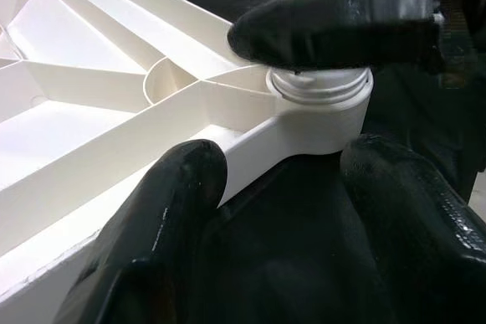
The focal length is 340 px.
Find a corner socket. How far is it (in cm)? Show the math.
Position in the image: (322, 95)
Edges: (268, 87), (364, 87)
Span in pixels = 364 − 268 = 96 px
True span ≈ 4.5 cm
Depth = focal length × true span / span in pixels = 340 × 4.5 / 96 = 15.9 cm
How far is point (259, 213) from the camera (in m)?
0.170
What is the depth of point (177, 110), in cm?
17.6
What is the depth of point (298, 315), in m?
0.135
